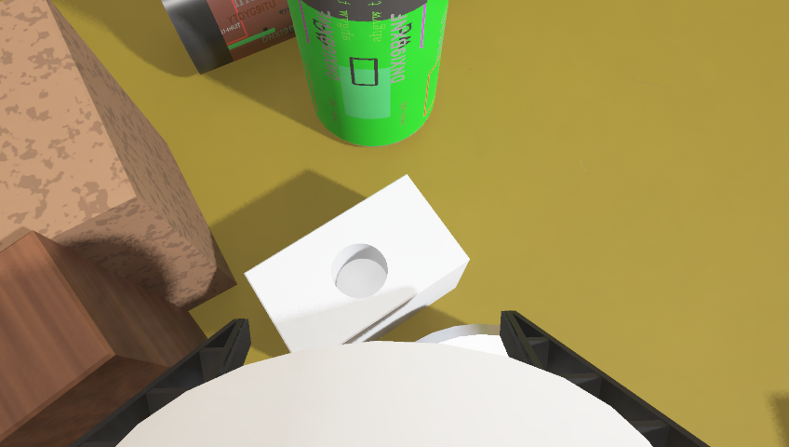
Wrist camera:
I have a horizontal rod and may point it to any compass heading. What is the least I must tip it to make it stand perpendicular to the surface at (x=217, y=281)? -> 0°
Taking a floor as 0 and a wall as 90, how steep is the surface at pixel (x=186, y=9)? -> 39°
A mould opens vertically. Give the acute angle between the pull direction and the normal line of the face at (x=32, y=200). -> 0°
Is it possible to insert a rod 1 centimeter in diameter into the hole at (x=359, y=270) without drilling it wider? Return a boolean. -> true
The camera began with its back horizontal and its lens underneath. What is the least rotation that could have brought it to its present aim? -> 20°
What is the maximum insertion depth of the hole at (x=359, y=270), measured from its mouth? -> 2 centimeters
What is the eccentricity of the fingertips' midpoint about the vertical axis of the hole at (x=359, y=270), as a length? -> 2 centimeters
